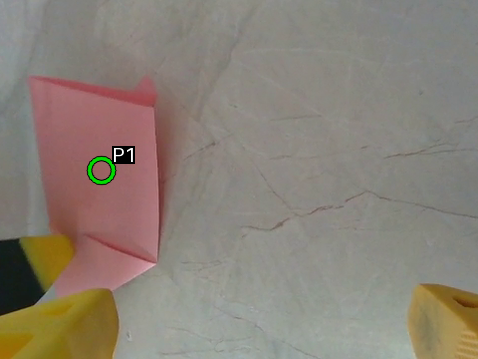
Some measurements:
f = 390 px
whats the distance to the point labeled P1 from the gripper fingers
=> 17.8 cm, roughly.
